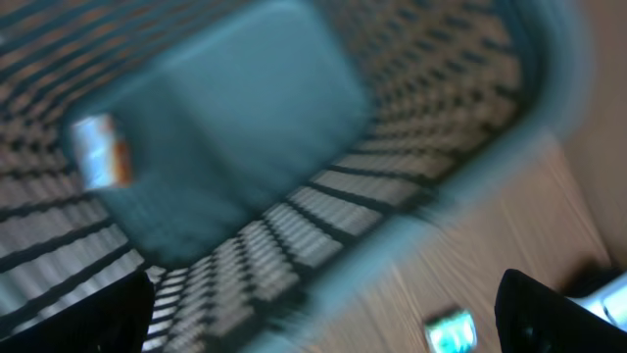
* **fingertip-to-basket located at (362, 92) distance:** 0.384 m
